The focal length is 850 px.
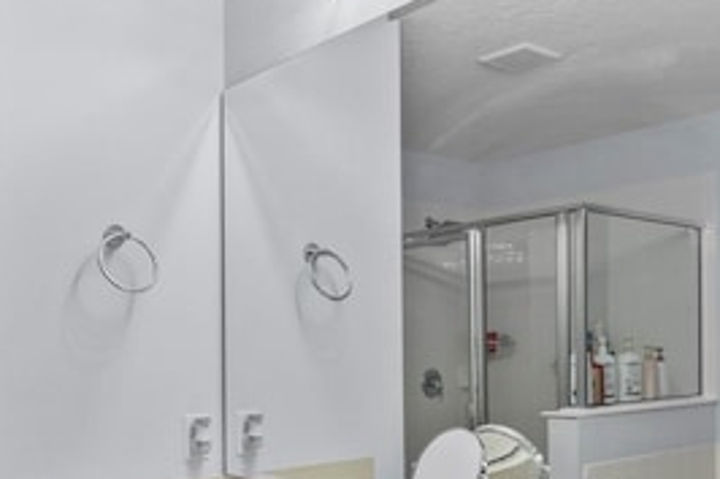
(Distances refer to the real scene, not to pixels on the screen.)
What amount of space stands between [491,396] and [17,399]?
105 cm

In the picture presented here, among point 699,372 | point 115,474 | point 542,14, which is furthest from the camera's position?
point 115,474

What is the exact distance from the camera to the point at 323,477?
2.00 meters

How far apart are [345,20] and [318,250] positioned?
53 cm

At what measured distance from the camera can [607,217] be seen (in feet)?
5.15

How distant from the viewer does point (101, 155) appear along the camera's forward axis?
82.0 inches

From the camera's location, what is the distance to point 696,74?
1.48m

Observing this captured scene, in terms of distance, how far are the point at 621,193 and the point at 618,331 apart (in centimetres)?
24

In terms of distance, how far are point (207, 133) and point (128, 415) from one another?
780 mm

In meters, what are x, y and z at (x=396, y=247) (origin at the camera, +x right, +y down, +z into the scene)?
(0.07, 0.02, 1.90)

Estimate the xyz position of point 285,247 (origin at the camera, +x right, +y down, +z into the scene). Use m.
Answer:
(-0.19, 0.03, 2.17)

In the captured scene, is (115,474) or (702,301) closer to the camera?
(702,301)

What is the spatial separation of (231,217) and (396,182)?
0.57m

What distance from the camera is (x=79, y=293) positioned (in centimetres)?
200

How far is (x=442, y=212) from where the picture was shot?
5.97 feet

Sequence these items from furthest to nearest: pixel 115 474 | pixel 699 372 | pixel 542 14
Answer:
pixel 115 474 > pixel 542 14 > pixel 699 372

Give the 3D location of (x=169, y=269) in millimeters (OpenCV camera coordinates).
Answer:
(-495, 80, 2177)

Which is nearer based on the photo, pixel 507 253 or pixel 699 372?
pixel 699 372

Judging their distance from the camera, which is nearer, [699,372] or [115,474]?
[699,372]

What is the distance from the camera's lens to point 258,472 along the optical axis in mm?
2163

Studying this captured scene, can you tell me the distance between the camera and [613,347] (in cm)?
153

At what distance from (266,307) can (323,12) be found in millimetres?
719

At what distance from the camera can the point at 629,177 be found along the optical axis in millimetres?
1555
